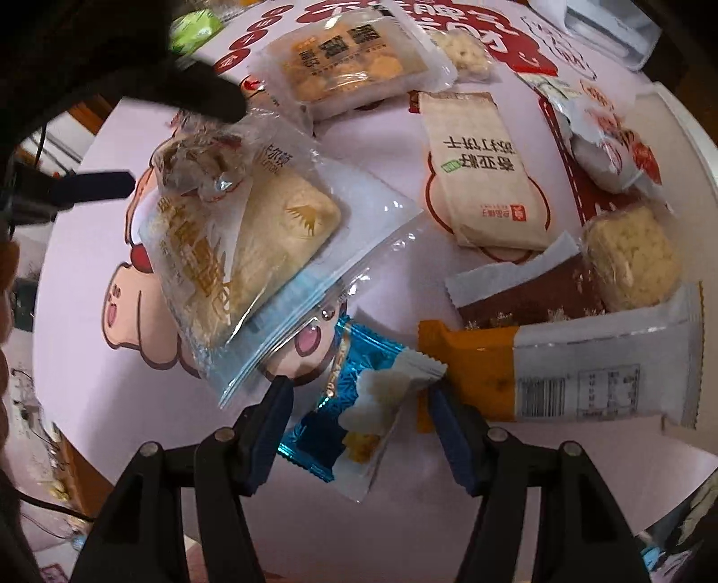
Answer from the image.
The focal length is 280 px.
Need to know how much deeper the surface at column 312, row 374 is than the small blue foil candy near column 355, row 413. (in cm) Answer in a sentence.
The depth gap between the small blue foil candy near column 355, row 413 and the farther surface at column 312, row 374 is 2.2 centimetres.

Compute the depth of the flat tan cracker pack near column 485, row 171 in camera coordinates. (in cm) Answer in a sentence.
The flat tan cracker pack near column 485, row 171 has a depth from the camera of 12.5 centimetres.

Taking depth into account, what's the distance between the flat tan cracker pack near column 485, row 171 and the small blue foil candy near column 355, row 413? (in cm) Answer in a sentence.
The actual distance between the flat tan cracker pack near column 485, row 171 and the small blue foil candy near column 355, row 413 is close to 13.9 centimetres.

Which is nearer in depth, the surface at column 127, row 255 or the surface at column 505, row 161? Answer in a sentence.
Between the surface at column 127, row 255 and the surface at column 505, row 161, the one more in the foreground is the surface at column 505, row 161.

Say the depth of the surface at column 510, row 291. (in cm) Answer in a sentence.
In this image, the depth of the surface at column 510, row 291 is roughly 11.7 centimetres.

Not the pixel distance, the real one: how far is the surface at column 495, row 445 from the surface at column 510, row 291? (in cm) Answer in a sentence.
The Euclidean distance from the surface at column 495, row 445 to the surface at column 510, row 291 measures 7.7 centimetres.

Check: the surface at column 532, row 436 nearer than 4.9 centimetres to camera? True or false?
false

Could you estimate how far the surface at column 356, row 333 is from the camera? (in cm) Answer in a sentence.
The estimated depth of the surface at column 356, row 333 from the camera is 11.5 centimetres.

